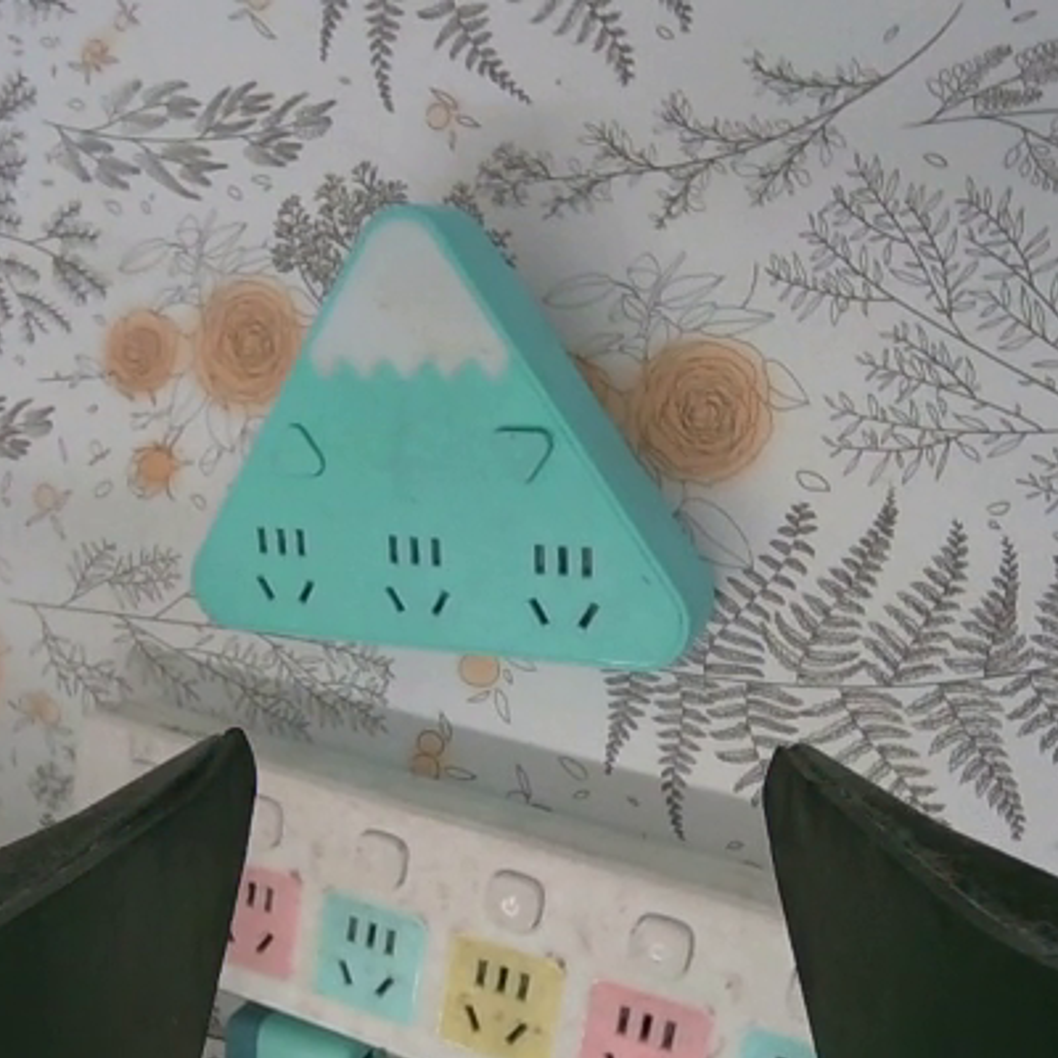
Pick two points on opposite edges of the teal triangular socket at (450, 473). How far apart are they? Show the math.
Physical size ≈ 12.8 cm
Edges: (284, 389), (711, 606)
Size in the image = sqrt((711 - 284)^2 + (606 - 389)^2) = 479 px
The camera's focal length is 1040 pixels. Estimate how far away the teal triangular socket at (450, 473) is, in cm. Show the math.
Depth = focal length * physical size / size in the image = 1040 * 12.8 / 479 = 27.8 cm
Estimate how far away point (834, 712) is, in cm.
28.2
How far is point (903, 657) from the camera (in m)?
0.27
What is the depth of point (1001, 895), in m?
0.09
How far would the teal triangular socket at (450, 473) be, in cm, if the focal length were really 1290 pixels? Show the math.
Depth = focal length * physical size / size in the image = 1290 * 12.8 / 479 = 34.5 cm
